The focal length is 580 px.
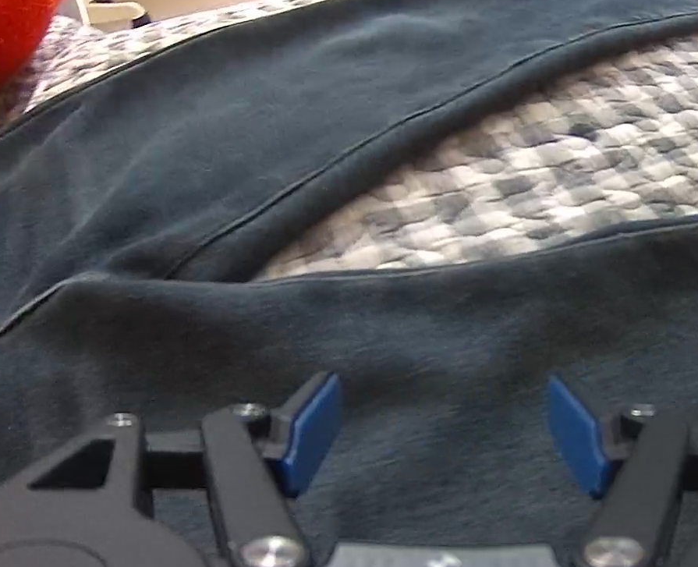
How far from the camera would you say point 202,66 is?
33.9cm

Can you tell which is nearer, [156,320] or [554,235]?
[156,320]

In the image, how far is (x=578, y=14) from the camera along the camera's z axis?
34.9 cm

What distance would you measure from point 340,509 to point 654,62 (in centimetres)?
33.2

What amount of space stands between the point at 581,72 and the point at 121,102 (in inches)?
10.98

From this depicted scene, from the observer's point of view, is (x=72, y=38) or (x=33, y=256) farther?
(x=72, y=38)

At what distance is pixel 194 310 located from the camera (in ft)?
0.638

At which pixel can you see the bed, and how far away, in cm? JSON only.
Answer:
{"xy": [607, 164], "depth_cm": 26.2}

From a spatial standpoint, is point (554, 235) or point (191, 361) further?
point (554, 235)

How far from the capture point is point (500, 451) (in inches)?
6.70

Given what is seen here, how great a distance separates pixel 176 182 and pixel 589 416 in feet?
0.743

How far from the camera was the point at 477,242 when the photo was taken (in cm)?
23.9

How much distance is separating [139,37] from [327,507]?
0.397 metres

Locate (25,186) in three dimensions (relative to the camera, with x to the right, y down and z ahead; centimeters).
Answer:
(-17.4, -4.8, 27.3)

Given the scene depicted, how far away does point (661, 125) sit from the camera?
278 mm

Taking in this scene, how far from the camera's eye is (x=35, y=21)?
1.254 feet

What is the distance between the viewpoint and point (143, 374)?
7.35 inches

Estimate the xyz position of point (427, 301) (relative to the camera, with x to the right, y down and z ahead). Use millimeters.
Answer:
(27, 6, 201)
